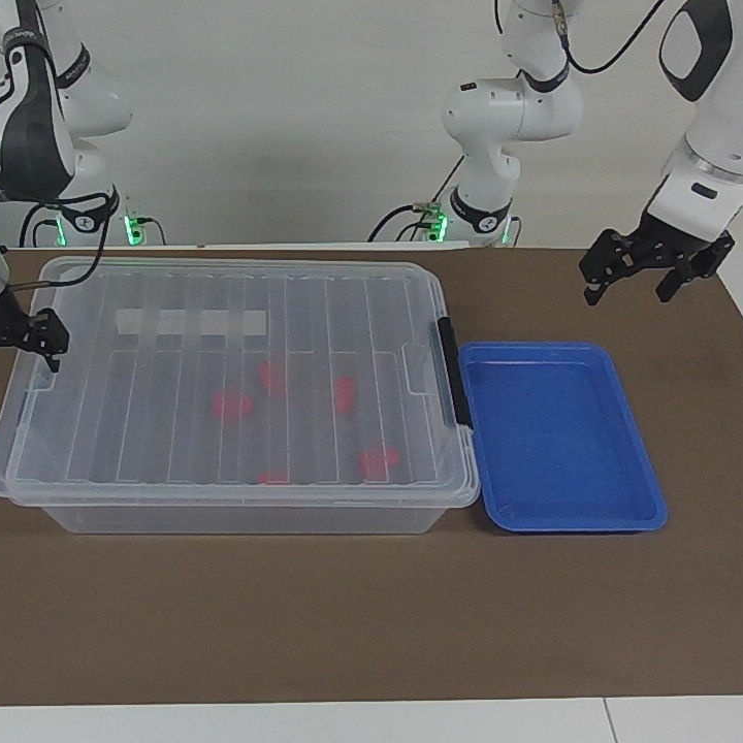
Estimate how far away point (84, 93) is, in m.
1.067
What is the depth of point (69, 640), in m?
0.821
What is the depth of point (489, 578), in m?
0.878
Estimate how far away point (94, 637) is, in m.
0.824
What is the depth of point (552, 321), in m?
1.145
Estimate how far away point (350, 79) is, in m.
1.624
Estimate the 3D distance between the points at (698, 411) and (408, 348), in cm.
53.9
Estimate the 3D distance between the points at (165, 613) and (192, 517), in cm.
13.7
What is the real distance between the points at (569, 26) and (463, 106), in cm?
27.8
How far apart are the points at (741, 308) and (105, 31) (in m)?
1.488
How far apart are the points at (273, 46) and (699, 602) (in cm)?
143.7
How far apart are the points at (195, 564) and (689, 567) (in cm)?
69.7
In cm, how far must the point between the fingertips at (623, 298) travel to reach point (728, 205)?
21.0
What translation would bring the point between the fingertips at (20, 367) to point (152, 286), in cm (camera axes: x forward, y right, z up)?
10.7, 15.1, 12.2
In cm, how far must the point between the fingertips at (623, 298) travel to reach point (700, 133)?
23.0
